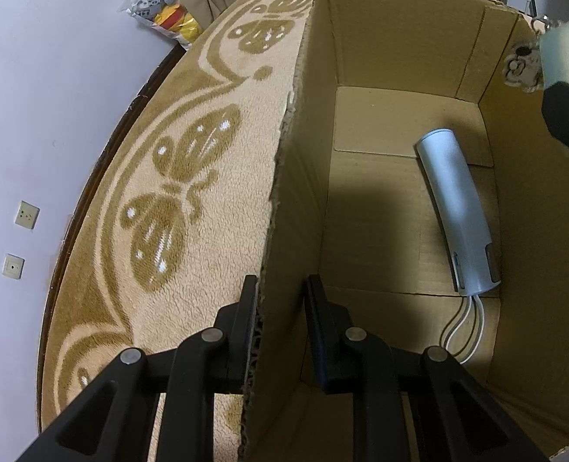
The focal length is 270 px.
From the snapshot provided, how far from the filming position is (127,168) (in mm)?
281

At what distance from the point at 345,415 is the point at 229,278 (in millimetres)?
130

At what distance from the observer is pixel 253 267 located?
0.197 meters

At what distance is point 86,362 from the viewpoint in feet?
0.724

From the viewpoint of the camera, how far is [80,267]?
10.36 inches

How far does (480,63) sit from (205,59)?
334mm

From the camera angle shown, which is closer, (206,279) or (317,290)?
(317,290)

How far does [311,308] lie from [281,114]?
191 millimetres

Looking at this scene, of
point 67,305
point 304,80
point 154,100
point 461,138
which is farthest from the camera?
point 154,100

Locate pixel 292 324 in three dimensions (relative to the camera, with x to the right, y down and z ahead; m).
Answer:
(0.003, 0.039, 0.107)

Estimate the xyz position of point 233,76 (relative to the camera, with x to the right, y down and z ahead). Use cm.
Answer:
(-5.9, -17.8, 27.2)

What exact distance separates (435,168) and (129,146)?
339 millimetres

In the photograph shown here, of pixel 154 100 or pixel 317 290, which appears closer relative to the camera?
pixel 317 290

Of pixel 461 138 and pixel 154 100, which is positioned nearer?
pixel 461 138

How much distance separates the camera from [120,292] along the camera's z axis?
0.762ft

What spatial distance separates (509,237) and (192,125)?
1.025 feet

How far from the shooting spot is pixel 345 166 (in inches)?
7.49

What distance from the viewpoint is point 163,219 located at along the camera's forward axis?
0.779 feet

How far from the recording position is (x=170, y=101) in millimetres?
298

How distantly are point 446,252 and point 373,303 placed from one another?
0.061m

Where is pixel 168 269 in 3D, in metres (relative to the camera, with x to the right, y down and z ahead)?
(-0.102, 0.035, 0.219)

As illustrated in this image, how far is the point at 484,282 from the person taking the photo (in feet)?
0.412

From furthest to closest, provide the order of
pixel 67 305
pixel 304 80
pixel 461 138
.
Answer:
pixel 67 305
pixel 461 138
pixel 304 80
